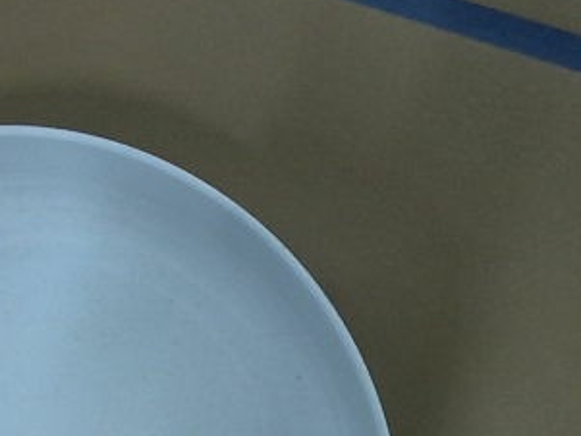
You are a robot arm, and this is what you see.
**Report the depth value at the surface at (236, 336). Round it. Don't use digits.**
Eleven inches

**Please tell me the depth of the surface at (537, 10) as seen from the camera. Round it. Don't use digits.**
Ten inches

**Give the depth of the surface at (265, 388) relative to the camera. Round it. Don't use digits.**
Eleven inches

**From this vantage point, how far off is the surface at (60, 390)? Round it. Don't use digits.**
Eleven inches

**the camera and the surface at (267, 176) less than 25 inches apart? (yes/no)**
Yes

